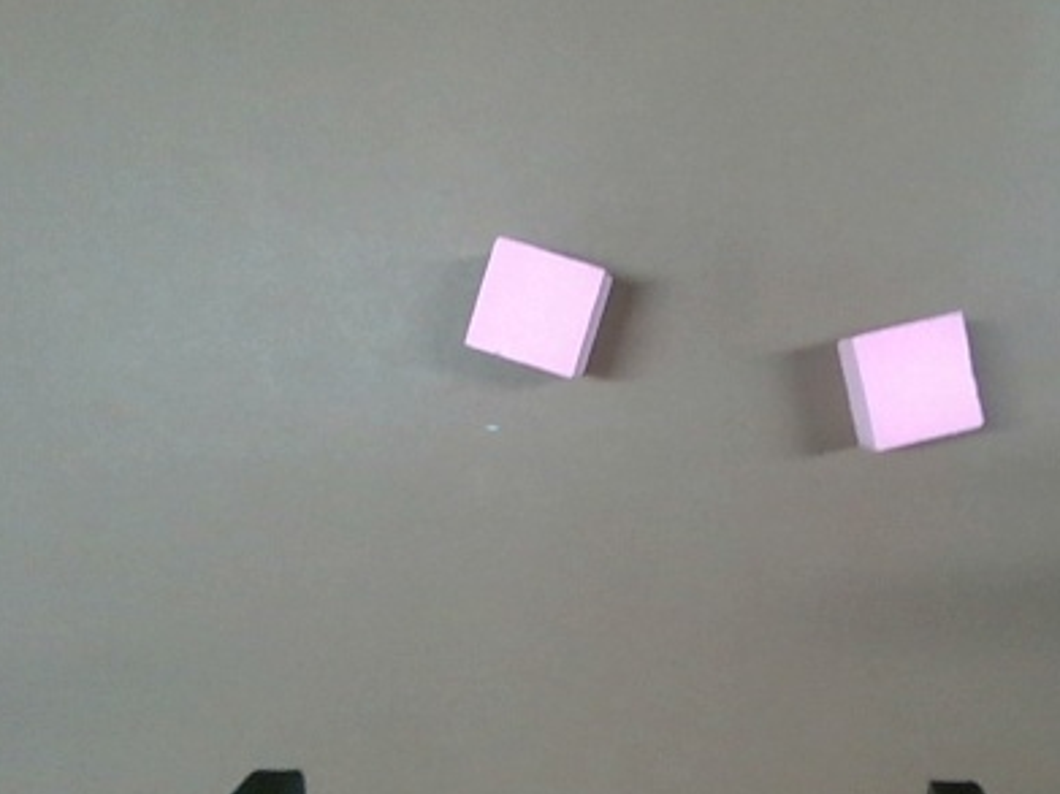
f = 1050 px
1. How wide does the reddish-pink foam cube at 906,372 measure? In centimeters, please. Answer in a sentence.
I'd say 6.5 centimeters.
2. how far away is the reddish-pink foam cube at 906,372 from the camera in this shot
In centimeters, please. Tell me briefly.
Roughly 55.5 centimeters.
3. What's the camera depth reading for the block at 540,302? In centimeters, please. Answer in a sentence.
The depth is 55.3 centimeters.
4. Tell me how wide the block at 540,302 is. In centimeters, please. Tell me briefly.
Best guess: 6.4 centimeters.
